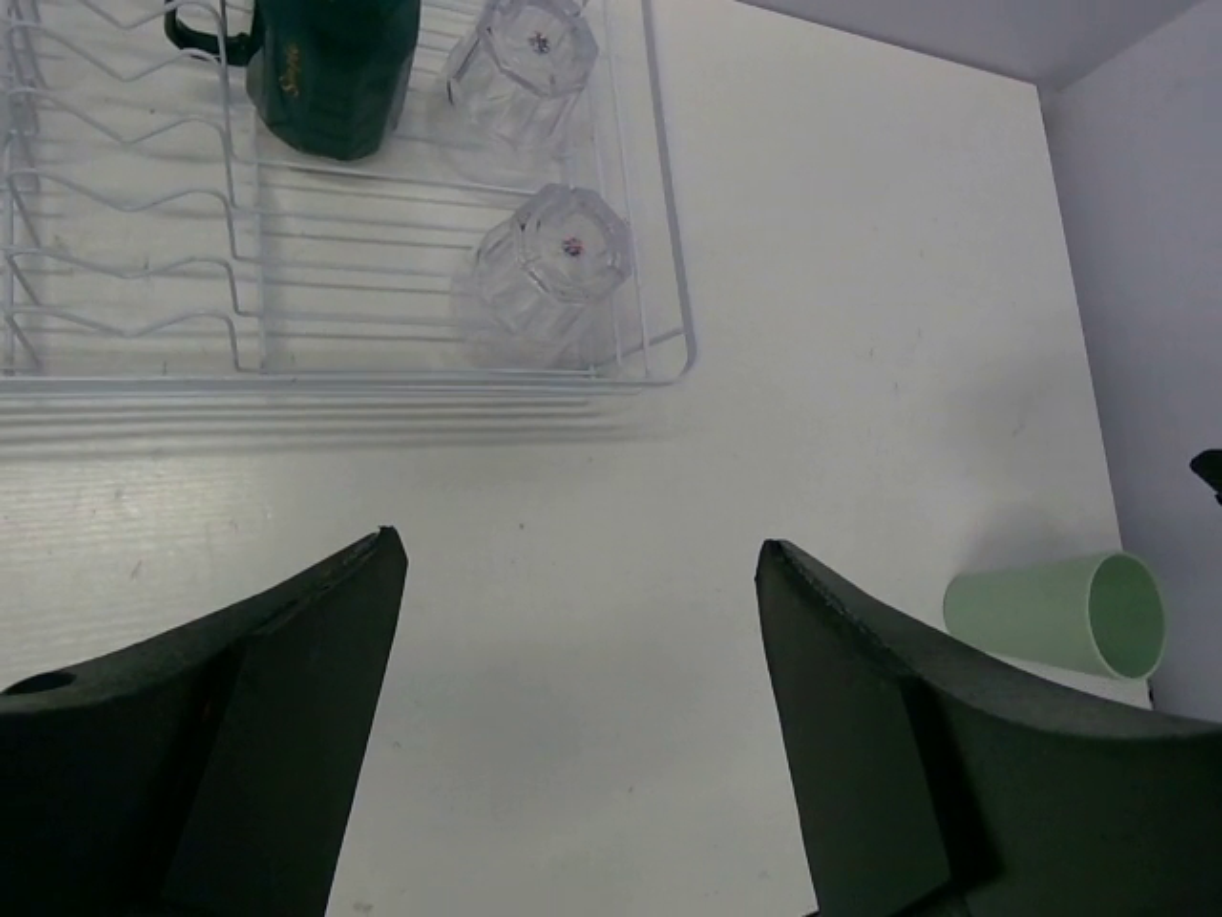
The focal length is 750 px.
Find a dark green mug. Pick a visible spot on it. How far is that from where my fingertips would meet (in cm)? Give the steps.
Where the fingertips would meet: pixel (578, 552), depth ≈ 14.9 cm
Dark green mug: pixel (329, 62), depth ≈ 35.3 cm
Forward = object depth − fingertip depth = 35.3 − 14.9 = 20.4 cm
Right of the fingertips ≈ -12.7 cm
Down from the fingertips ≈ -20.9 cm
Total distance = √(forward² + right² + down²) = √(20.4² + (-12.7)² + (-20.9)²) = 31.8 cm
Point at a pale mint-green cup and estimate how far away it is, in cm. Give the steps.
Position in the image: (1083, 612)
Edge pixels: (1053, 564), (1053, 665)
Size in the image = 665 − 564 = 101 px
True size ≈ 7.0 cm
Distance from the camera = focal length × true size ÷ size in the image = 750 × 7.0 ÷ 101 = 52.0 cm
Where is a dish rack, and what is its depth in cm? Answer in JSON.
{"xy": [188, 256], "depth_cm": 40.7}
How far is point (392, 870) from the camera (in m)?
0.405
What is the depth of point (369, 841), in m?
0.402
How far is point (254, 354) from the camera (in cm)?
41.4
